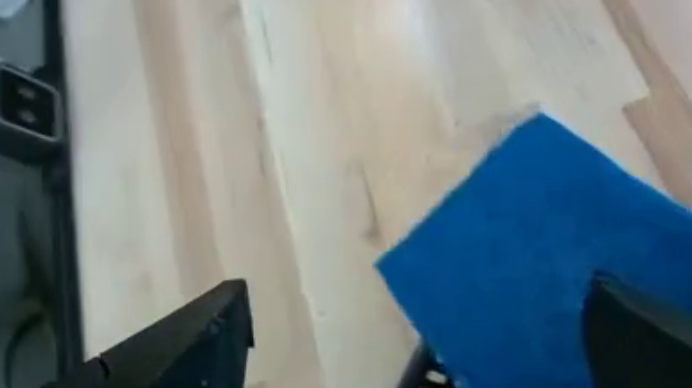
Input: How far off is the surface at (396,317) from the surface at (164,234)? (in centimetres) Answer in JSON.
Output: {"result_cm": 15.4}
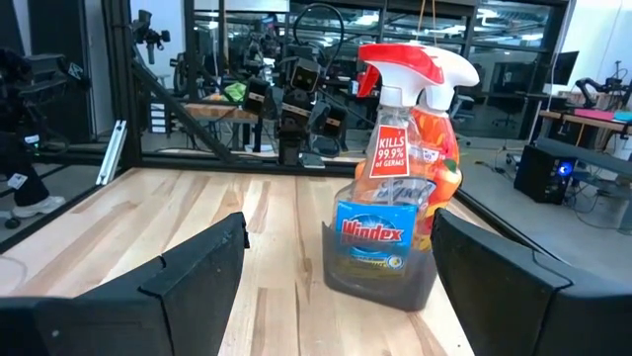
Input: How far off is the surface at (385,29) from the surface at (279,293)? (in centimetres) Answer in JSON.
Output: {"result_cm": 487.3}
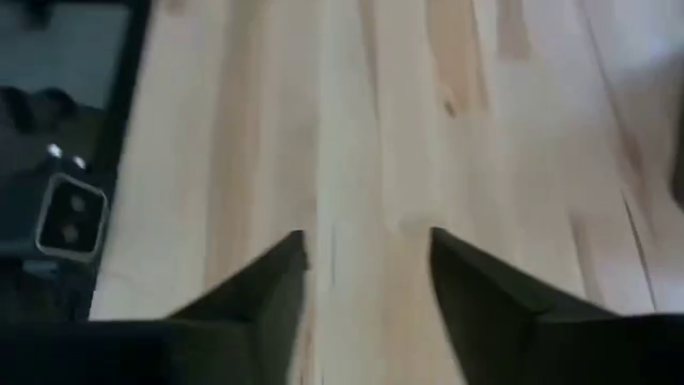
Input: How far off is the surface at (273,61) from the surface at (572,364)? (in centimetres) Answer in JSON.
Output: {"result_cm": 27.9}
